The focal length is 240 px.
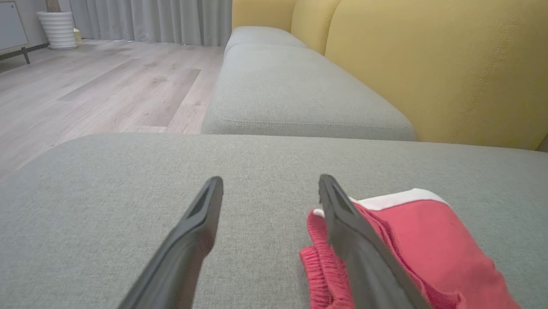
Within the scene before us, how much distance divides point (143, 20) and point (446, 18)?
144.92 inches

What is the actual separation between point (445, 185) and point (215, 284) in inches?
12.21

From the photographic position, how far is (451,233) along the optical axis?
19.0 centimetres

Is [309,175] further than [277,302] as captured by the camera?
Yes

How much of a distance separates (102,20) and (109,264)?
410.7 cm

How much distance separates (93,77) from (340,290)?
7.524ft

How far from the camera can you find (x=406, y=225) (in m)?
0.203

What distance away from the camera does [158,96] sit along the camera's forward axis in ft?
5.187

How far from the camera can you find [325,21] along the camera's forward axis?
1514mm

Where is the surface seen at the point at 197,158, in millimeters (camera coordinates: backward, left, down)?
(-342, 108, 6)

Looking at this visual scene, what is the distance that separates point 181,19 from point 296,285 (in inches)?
150.28

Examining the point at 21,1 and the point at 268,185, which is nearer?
the point at 268,185

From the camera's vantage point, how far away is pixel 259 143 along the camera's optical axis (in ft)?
1.327

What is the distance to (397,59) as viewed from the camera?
0.806m

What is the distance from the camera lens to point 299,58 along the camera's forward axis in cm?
108.6

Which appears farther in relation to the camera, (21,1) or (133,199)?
(21,1)

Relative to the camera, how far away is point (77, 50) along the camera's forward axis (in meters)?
2.549

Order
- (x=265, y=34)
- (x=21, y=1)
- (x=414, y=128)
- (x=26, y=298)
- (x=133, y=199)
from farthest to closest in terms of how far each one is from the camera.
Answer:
1. (x=21, y=1)
2. (x=265, y=34)
3. (x=414, y=128)
4. (x=133, y=199)
5. (x=26, y=298)

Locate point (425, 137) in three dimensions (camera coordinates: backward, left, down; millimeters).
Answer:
(-674, -418, -47)

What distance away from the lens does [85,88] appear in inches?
62.94

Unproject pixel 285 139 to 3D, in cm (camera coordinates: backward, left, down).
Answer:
(-43.4, -2.1, -2.6)

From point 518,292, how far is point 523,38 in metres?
0.549

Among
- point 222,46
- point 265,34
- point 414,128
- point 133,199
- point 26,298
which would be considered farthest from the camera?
point 222,46
